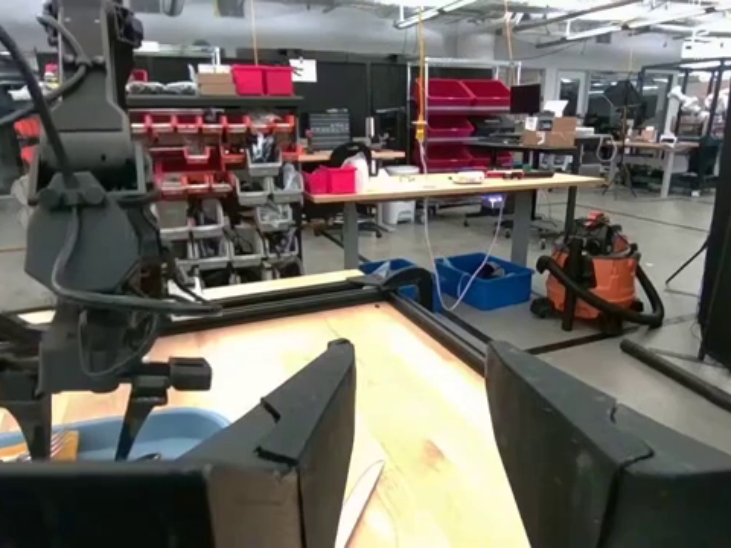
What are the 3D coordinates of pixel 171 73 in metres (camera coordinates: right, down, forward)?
(-1.357, -1.399, 3.435)

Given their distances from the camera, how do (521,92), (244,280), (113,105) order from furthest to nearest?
1. (521,92)
2. (244,280)
3. (113,105)

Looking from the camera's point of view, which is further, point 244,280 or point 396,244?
point 396,244

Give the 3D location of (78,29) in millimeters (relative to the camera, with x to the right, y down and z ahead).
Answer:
(-256, -218, 438)

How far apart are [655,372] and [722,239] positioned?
0.718 metres

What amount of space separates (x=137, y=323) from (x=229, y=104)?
1.981 meters

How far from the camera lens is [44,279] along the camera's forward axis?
299 mm

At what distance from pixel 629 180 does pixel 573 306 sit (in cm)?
419.4

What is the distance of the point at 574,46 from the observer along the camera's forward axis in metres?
5.538

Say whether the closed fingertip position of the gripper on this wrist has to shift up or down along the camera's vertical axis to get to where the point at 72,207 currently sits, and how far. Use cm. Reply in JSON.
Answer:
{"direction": "up", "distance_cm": 6.1}

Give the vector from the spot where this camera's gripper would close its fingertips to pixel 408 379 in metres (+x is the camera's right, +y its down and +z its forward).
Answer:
(0.039, 0.104, 0.461)

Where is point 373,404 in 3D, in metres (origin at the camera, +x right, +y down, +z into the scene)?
(0.009, 0.139, 0.524)

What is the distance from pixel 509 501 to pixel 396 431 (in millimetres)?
127

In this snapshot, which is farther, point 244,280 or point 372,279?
point 244,280

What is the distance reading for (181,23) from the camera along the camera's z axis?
15.565ft

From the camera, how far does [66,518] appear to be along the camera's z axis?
3.6 centimetres

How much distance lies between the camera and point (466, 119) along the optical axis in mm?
4835

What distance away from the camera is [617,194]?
592.8 cm

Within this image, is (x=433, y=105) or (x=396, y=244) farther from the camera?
(x=433, y=105)

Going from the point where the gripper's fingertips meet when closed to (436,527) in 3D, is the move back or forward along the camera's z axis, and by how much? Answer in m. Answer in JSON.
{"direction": "forward", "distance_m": 0.252}

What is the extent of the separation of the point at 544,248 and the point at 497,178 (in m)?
1.229

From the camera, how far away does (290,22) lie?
196.23 inches

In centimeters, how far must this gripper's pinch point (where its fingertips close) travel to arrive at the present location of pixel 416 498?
32.4

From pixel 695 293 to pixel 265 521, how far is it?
377.4cm

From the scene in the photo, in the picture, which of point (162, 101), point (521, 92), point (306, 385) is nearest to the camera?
point (306, 385)

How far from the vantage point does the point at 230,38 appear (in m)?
4.895

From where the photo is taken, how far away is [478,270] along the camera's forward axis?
3.007 meters
